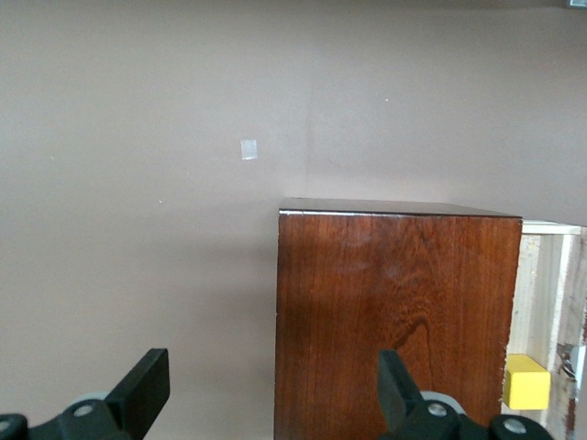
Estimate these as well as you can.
How far apart are the fingertips and the yellow block in inches? Answer in a sentence.
Answer: The yellow block is located 16.8 inches from the end effector's fingertips.
